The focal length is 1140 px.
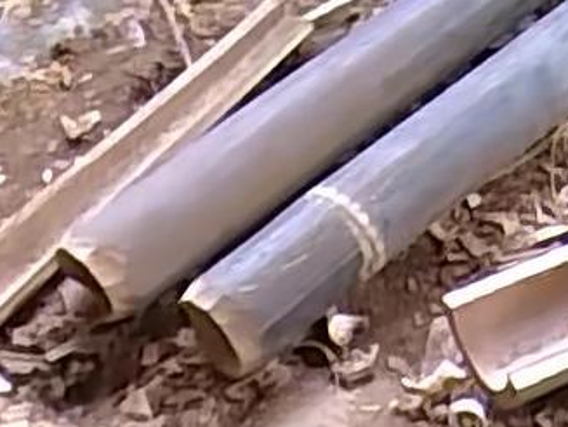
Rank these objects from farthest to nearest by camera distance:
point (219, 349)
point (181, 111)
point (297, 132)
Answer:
1. point (181, 111)
2. point (297, 132)
3. point (219, 349)

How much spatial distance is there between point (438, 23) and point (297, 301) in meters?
0.234

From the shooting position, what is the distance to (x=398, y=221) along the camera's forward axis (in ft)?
2.079

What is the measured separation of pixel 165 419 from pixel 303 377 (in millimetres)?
74

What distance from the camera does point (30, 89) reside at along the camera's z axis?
2.596 ft

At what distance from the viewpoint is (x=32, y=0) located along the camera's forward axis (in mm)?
886

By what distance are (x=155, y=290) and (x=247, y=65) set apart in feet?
0.681

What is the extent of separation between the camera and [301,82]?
691 millimetres

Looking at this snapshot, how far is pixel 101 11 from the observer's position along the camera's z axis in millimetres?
855

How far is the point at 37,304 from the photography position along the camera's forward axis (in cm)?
65.6

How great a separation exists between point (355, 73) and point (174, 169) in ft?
0.411

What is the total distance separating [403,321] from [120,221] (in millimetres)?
167

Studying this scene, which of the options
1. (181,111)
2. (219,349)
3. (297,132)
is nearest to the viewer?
(219,349)

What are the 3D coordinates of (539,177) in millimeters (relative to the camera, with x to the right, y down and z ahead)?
(161, -22, 712)

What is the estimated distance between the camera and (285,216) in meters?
0.632

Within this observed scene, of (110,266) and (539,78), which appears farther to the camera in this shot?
(539,78)

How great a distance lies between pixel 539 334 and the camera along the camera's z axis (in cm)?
59.1

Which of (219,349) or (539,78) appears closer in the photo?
(219,349)

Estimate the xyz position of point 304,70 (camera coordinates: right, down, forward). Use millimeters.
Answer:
(13, -88, 702)

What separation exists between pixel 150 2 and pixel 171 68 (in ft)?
0.275

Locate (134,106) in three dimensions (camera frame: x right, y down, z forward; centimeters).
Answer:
(-10.0, -7.2, 77.0)

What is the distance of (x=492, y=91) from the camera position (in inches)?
26.87

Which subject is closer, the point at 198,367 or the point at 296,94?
the point at 198,367
